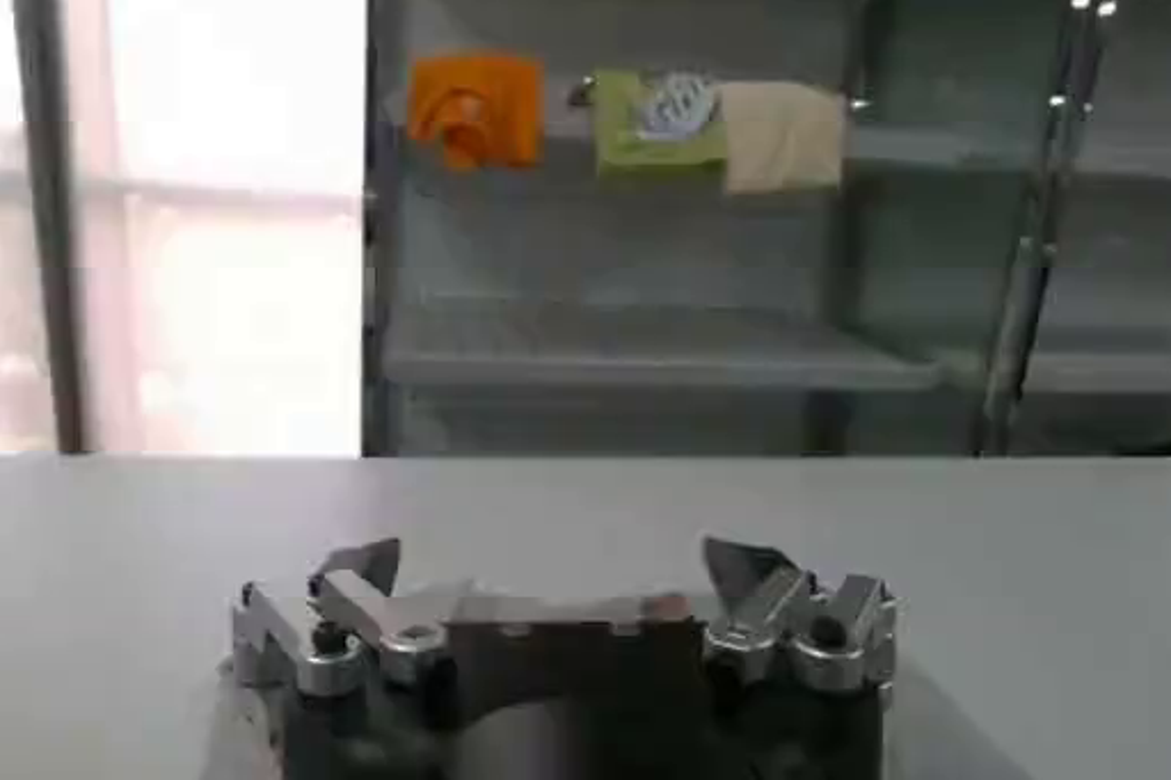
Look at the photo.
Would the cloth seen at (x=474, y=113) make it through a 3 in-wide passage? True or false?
False.
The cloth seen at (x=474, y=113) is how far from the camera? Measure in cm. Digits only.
102.5
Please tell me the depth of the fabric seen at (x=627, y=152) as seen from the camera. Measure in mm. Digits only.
1073
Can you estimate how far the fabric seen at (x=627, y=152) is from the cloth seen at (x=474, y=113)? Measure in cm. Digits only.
22.4
